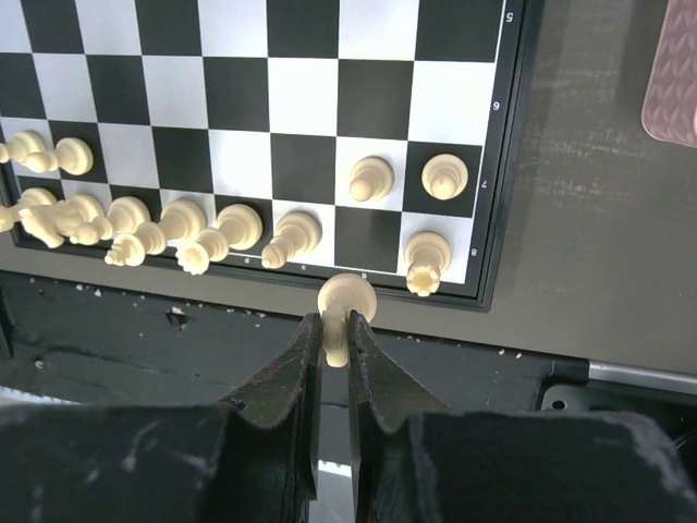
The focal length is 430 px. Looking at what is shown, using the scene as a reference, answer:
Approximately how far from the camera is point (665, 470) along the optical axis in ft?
0.106

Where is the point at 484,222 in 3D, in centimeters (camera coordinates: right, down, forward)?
(6.7, -2.1, 21.2)

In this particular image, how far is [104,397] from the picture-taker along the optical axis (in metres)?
0.352

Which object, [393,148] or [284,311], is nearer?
[393,148]

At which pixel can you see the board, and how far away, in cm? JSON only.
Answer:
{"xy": [306, 65], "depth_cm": 20.3}

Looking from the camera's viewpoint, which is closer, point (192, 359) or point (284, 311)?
point (284, 311)

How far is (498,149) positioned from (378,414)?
164mm

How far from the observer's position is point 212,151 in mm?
231

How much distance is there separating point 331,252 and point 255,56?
0.106 meters

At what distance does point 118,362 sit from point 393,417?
13.03 inches

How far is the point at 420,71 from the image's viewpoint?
7.59 inches

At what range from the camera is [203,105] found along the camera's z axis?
0.223 metres

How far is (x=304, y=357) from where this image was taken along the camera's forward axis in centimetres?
10.2

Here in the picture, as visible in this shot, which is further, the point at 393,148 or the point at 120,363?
the point at 120,363

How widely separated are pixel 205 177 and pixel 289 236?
6.4cm

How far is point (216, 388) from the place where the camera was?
31.9 cm

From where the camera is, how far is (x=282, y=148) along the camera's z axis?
0.221m

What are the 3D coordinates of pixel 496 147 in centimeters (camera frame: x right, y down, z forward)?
(6.9, -5.4, 19.7)
